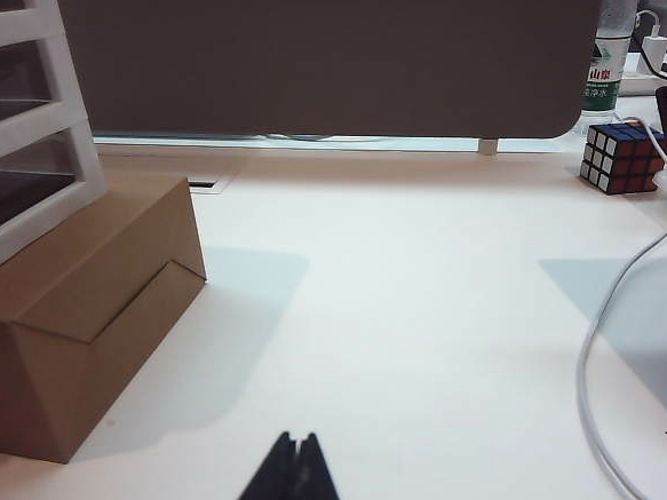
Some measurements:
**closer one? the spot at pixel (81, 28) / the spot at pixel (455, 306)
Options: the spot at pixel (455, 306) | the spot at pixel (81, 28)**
the spot at pixel (455, 306)

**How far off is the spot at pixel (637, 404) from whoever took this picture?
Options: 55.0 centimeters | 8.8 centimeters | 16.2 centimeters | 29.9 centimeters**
29.9 centimeters

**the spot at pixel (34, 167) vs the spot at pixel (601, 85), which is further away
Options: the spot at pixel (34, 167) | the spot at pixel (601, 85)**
the spot at pixel (601, 85)

